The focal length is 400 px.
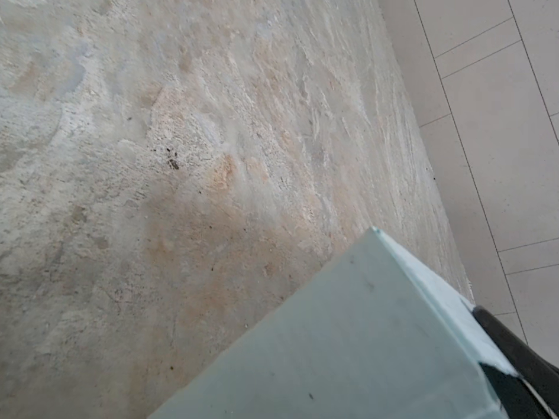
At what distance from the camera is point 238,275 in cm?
21.5

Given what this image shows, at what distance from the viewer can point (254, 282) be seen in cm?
22.4

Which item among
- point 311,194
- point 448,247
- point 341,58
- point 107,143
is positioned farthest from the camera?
point 448,247

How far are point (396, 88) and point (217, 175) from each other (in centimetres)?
50.9

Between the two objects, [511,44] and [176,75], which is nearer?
[176,75]

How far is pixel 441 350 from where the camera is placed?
0.092 metres

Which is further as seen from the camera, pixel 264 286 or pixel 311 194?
pixel 311 194

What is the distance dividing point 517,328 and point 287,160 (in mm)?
616

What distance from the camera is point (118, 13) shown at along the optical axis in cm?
19.4

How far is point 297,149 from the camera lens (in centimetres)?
31.5

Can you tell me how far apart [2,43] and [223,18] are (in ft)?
0.543

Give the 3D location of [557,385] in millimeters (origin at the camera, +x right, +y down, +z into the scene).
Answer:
(95, 57, 147)

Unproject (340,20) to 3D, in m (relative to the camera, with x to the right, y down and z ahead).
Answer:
(0.070, -0.215, 0.504)

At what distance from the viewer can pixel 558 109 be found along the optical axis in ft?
2.208

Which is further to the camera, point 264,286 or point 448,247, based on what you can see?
point 448,247

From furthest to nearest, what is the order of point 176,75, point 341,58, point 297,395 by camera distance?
1. point 341,58
2. point 176,75
3. point 297,395

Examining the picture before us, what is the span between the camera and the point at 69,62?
0.533ft

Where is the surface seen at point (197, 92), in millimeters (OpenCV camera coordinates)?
(-50, -63, 229)

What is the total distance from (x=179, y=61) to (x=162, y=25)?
0.067 ft

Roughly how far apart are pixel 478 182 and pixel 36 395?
74.9 centimetres

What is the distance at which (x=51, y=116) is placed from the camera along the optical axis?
0.148 m

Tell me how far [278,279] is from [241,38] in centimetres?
16.6

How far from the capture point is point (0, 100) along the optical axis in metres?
0.133
